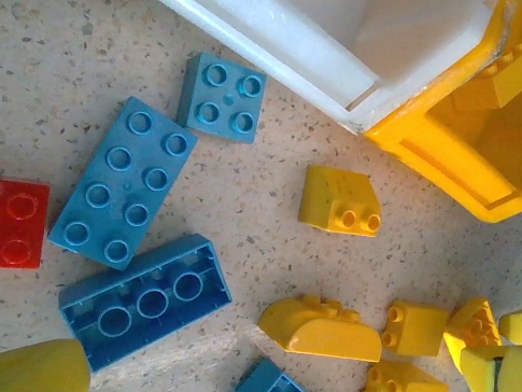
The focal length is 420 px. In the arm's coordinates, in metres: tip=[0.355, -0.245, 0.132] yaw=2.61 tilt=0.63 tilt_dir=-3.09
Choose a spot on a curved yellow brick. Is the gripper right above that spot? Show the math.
Curved yellow brick: pixel (319, 330)
Spot straight below the gripper: (172, 263)
Error right in the image ~ 0.067 m
Error up in the image ~ -0.039 m
Image right, in the arm's axes = (cos(yaw), sin(yaw)) = (cos(2.61), sin(2.61)) = (-0.862, 0.507)
Image up, in the arm's axes = (-sin(yaw), cos(yaw)) = (-0.507, -0.862)
Move = error right * image right + error up * image up = 0.067 * (-0.862, 0.507) + (-0.039) * (-0.507, -0.862) = (-0.038, 0.068) m
Target = tip + move = (0.355, -0.245) + (-0.038, 0.068) = (0.317, -0.177) m
Length of the move = sqrt((-0.038)**2 + 0.068**2) = 0.078 m
Lined up (within 0.02 m)? 0.078 >= 0.02, so no
